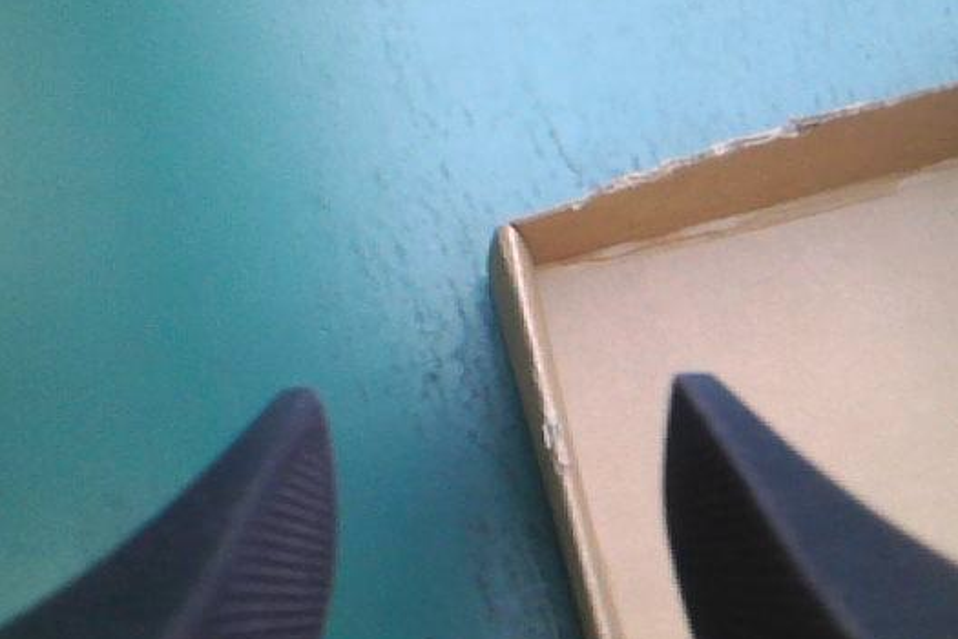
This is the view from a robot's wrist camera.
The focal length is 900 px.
Along the line the hand is pointing, how far ahead of the fingertips does the box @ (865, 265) lie? Reply in plain English. Something like 20.2 cm.
Side of the box with respect to the end effector: left or right? Reply in plain English. My answer: right.
